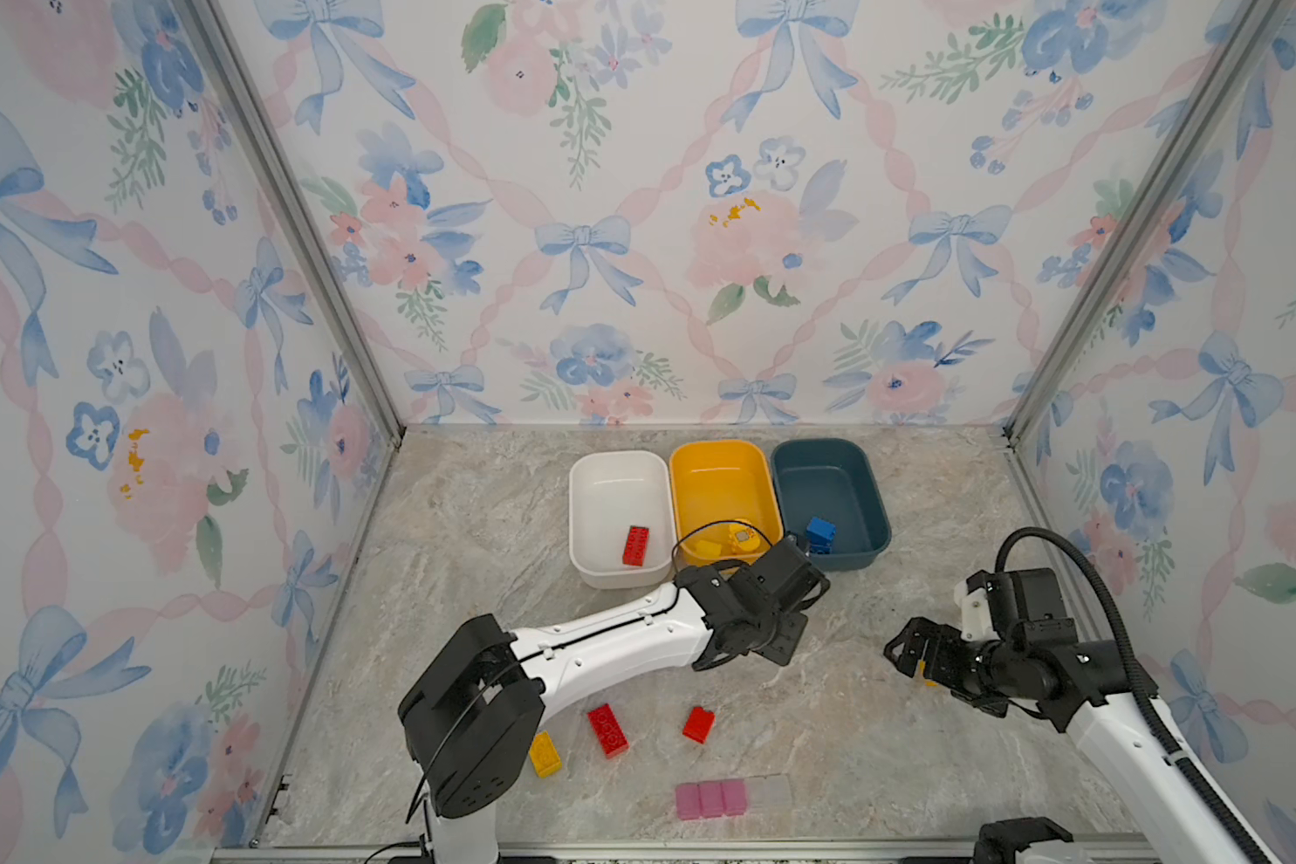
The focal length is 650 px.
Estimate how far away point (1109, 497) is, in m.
1.02
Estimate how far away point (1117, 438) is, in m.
1.01
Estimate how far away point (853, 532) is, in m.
1.06
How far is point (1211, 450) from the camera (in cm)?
82.9
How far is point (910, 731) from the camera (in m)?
0.88
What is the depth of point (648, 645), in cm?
54.2
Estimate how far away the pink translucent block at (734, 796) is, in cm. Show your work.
Endpoints: (675, 801), (792, 792)
Physical size ≈ 14.8 cm
Apparent size = √((792 - 675)² + (801 - 792)²) = 117 px
Depth = focal length · physical size / apparent size = 650 · 14.8 / 117 = 82.2 cm
